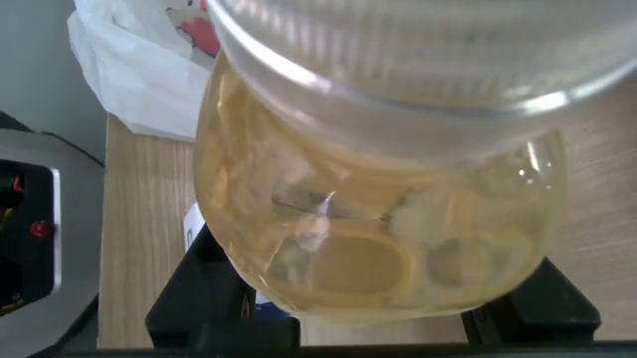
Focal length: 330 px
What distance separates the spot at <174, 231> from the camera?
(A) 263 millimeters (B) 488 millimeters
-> (A)
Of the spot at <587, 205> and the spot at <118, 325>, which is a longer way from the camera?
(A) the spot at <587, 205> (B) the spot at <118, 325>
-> (A)
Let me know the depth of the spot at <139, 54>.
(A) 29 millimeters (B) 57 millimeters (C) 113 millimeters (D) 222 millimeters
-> (D)
